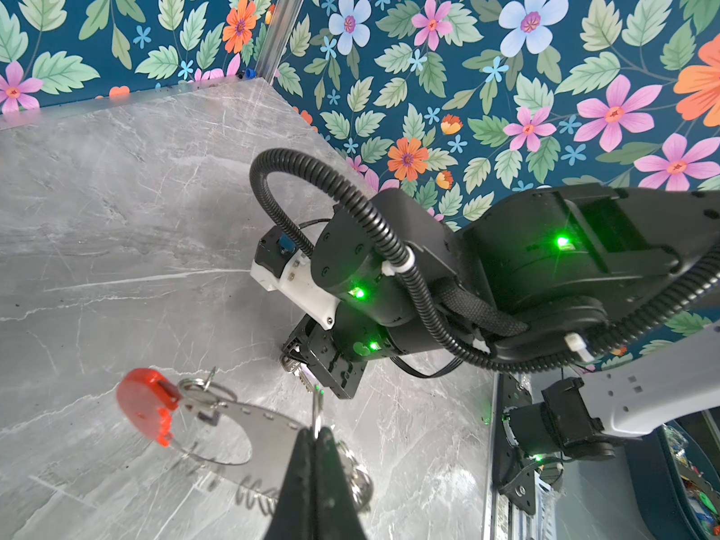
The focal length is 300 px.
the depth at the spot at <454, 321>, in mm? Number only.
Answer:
192
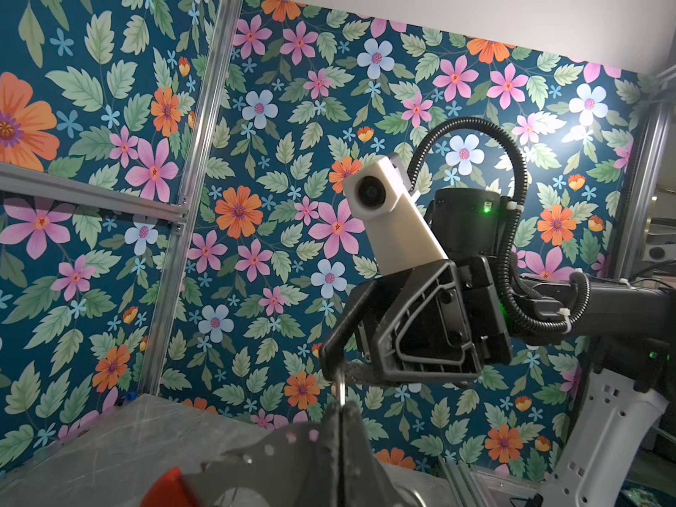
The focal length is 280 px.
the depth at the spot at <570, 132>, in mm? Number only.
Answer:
647
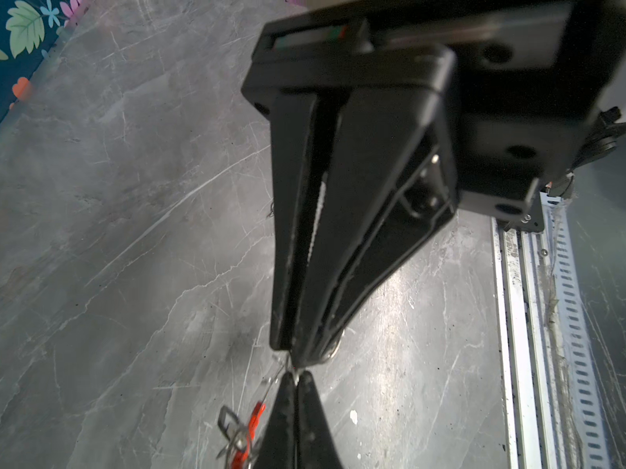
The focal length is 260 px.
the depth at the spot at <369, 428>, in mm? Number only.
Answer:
303
